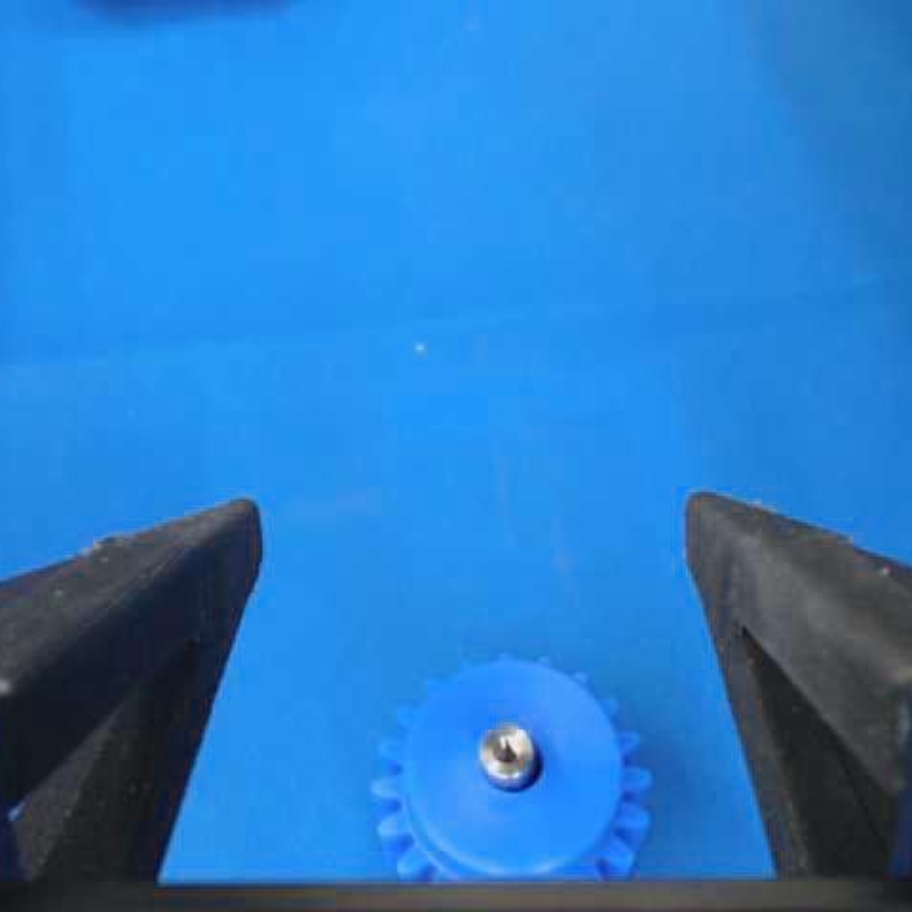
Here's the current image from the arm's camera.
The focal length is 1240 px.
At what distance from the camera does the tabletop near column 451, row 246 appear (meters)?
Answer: 0.414 m.
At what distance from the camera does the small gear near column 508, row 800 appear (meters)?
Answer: 0.267 m.
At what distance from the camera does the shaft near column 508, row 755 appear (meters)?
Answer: 0.270 m.
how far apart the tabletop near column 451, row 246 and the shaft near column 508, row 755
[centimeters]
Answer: They're about 20.0 cm apart.
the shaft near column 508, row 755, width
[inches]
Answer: Approximately 0.5 in.
